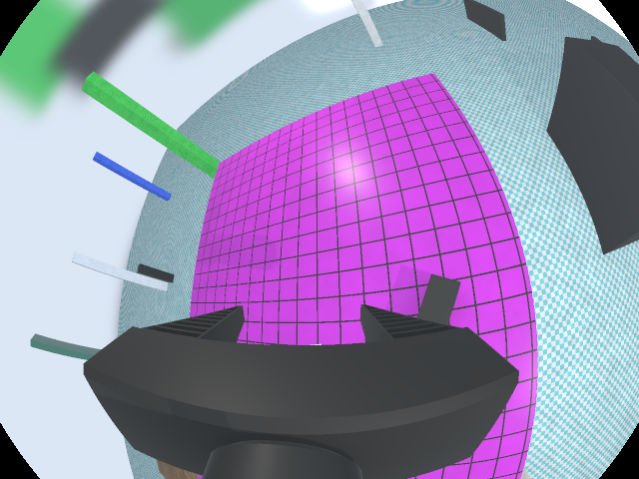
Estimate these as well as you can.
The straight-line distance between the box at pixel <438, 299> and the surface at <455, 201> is eighteen centimetres.
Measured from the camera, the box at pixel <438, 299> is twenty-six centimetres away.
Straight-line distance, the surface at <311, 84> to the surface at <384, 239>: two hundred twenty-three centimetres.
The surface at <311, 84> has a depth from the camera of one hundred ninety-five centimetres.
